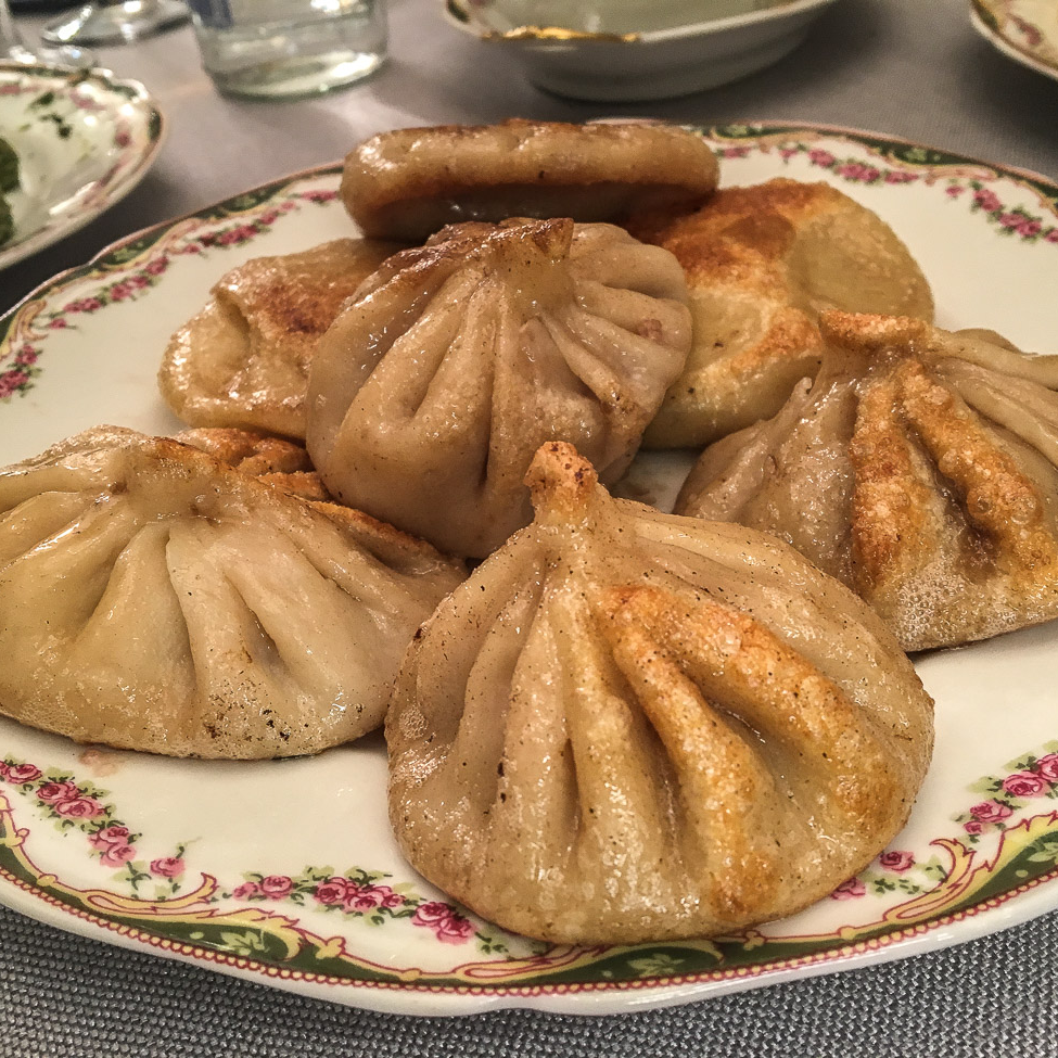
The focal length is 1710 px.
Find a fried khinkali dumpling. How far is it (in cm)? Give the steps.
Pixel: (649, 724)
Opposite edges: (386, 724), (932, 728)
Span in pixels = √((932 − 386)² + (728 − 724)²) = 546 px
Real span ≈ 7.5 cm
Distance = focal length × real span / span in pixels = 1710 × 7.5 / 546 = 23.5 cm
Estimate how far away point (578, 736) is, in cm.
23.2
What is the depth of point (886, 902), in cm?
22.7
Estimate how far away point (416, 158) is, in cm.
32.0
